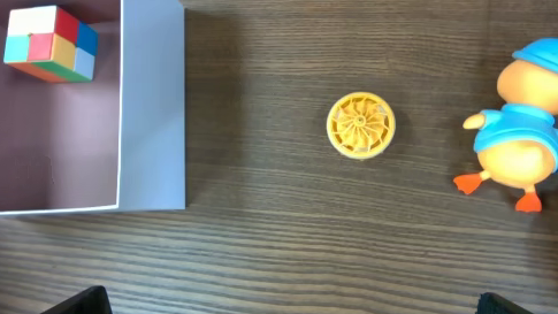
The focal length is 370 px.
1. Find the distance between the spot at pixel (x=375, y=148) and the camera.
(a) 27.6 cm (b) 17.3 cm
a
2. Estimate how far from the lens the spot at pixel (x=257, y=25) is.
(a) 34.0 cm (b) 55.1 cm
a
3. How much distance separates the camera from the spot at pixel (x=68, y=85)?
(a) 37.8 cm (b) 22.4 cm (c) 63.7 cm
a
4. How far away from the viewer does the spot at pixel (x=410, y=108) sit?
(a) 206.4 cm (b) 108.2 cm (c) 29.7 cm (d) 56.7 cm
c
5. Estimate the distance that separates the spot at pixel (x=375, y=148) and the spot at pixel (x=174, y=155).
(a) 16.6 cm (b) 9.6 cm
a
6. the depth at the spot at pixel (x=66, y=151)?
(a) 36.8 cm (b) 21.2 cm
a
7. Work out how far the spot at pixel (x=174, y=155) is from the camera's viewpoint.
(a) 15.0 cm (b) 32.0 cm
b
8. the spot at pixel (x=298, y=139) further than 10 cm from cam
(a) Yes (b) No
a
